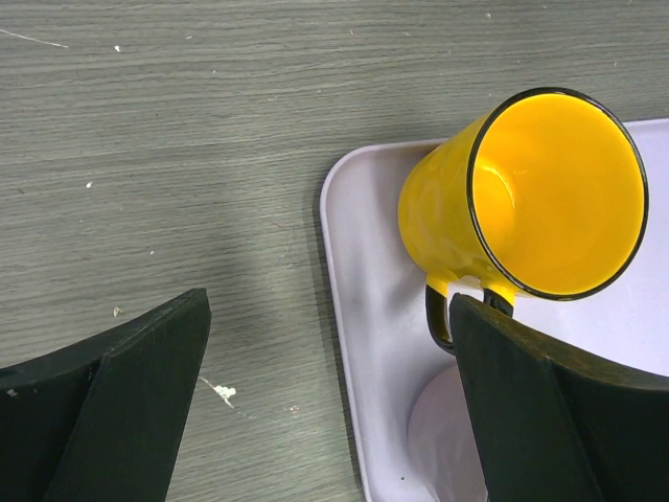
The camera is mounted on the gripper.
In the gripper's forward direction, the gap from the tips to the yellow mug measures 3.5 inches.
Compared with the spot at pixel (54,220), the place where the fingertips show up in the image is lower.
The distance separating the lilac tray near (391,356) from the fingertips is 4.0 inches.
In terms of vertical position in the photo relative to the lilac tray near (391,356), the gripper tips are further up.
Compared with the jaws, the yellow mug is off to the right.
